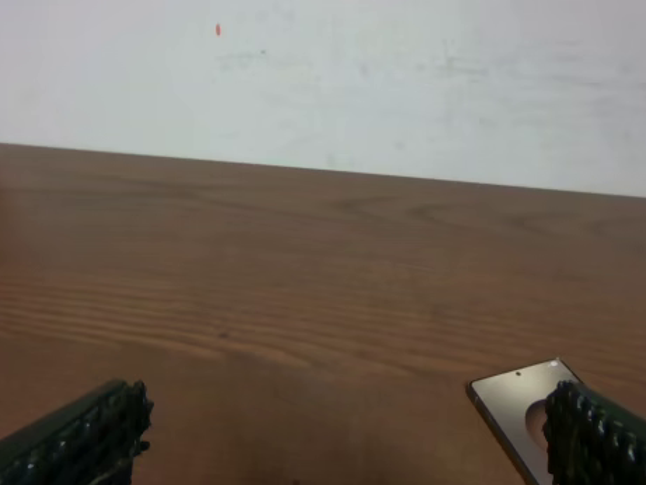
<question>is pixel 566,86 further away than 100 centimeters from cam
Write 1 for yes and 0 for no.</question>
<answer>0</answer>
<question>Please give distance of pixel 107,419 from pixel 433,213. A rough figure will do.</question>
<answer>About 47 centimeters, straight-line.</answer>
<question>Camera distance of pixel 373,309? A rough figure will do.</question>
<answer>Looks like 38 centimeters.</answer>
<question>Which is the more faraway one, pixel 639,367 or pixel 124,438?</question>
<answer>It would be pixel 639,367.</answer>
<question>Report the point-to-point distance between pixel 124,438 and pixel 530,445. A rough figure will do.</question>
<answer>I get 25 centimeters.</answer>
